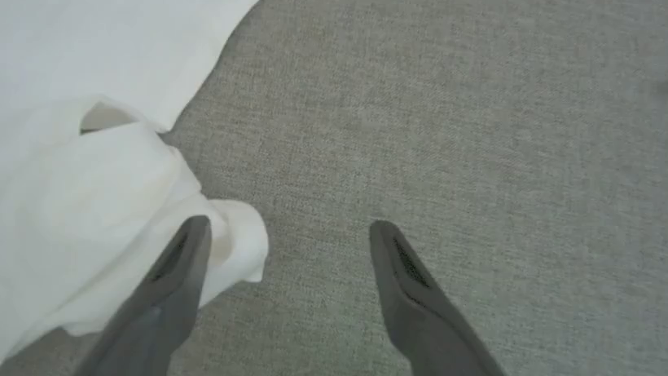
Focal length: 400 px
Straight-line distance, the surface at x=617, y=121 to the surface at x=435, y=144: eight centimetres.
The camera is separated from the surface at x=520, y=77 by twenty centimetres.
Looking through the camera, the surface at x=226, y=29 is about eighteen centimetres away.
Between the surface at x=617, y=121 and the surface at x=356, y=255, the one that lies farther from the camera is the surface at x=617, y=121.
